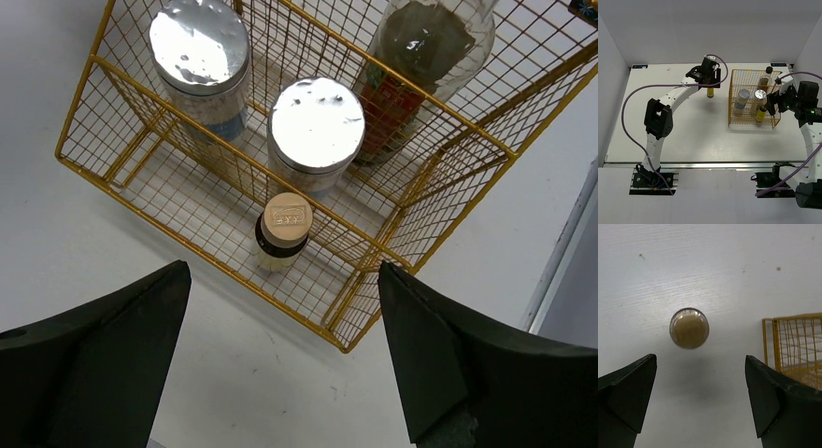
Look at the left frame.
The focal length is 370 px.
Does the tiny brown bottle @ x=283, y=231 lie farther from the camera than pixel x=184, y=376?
No
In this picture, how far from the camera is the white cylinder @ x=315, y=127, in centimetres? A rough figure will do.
Approx. 21 centimetres
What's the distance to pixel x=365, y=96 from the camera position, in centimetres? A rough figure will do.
Approx. 25 centimetres
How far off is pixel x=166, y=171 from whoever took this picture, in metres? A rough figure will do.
Approx. 0.38 metres
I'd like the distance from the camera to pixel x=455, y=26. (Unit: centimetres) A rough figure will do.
Approx. 19 centimetres
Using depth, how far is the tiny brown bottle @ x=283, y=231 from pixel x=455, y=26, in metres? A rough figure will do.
Approx. 0.14 metres
